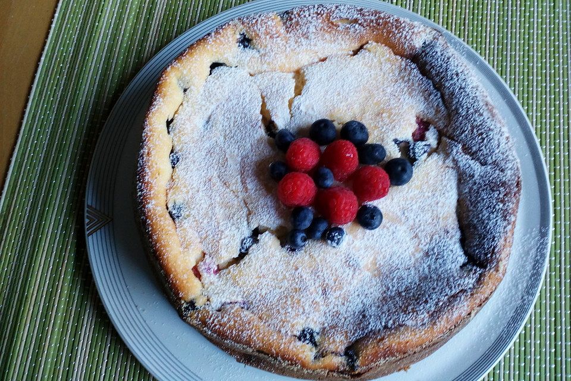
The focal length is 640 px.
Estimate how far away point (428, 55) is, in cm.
42.2
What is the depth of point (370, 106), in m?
0.412
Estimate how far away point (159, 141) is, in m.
0.395
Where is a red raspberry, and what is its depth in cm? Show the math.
Position in the image: (337, 205)
Endpoints: (317, 196), (356, 212)
Size in the image = √((356 - 317)² + (212 - 196)²) = 42 px
Actual size ≈ 2.4 cm
Distance from the camera = focal length × actual size / size in the image = 640 × 2.4 / 42 = 36.6 cm
